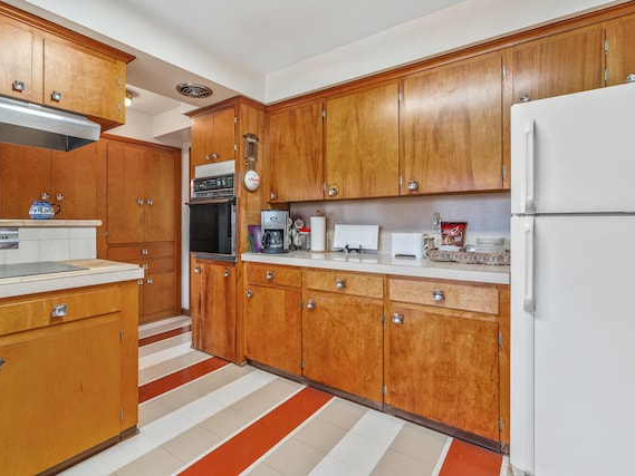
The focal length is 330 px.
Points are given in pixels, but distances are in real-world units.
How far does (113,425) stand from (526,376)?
1961 millimetres

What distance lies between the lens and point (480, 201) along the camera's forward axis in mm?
2296

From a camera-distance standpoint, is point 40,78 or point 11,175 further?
point 11,175

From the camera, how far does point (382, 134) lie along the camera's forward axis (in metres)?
2.34

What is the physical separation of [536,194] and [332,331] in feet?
4.65

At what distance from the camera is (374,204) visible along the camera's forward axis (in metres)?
2.73

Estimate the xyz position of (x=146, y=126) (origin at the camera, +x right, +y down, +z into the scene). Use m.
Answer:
(-2.04, -1.33, 3.88)

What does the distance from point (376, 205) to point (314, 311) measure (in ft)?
3.32

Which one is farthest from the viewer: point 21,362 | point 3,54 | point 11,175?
point 11,175

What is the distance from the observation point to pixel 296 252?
283cm

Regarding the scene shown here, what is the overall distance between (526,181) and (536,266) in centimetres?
35

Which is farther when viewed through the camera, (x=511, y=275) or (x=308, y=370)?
(x=308, y=370)

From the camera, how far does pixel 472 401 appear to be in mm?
1750

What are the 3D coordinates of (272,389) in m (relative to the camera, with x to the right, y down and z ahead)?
(-0.32, 1.07, 2.33)

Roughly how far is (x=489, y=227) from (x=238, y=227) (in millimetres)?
1853

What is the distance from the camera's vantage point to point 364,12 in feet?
6.72

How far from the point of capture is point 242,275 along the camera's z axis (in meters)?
2.73

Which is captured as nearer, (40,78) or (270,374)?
(40,78)

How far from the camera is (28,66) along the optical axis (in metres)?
1.68

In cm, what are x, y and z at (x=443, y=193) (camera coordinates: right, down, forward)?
(81, -29, 218)

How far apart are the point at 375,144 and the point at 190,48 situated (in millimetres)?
1440

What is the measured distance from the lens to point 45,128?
1758 millimetres

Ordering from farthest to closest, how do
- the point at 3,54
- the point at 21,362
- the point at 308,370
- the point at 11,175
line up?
the point at 11,175
the point at 308,370
the point at 3,54
the point at 21,362
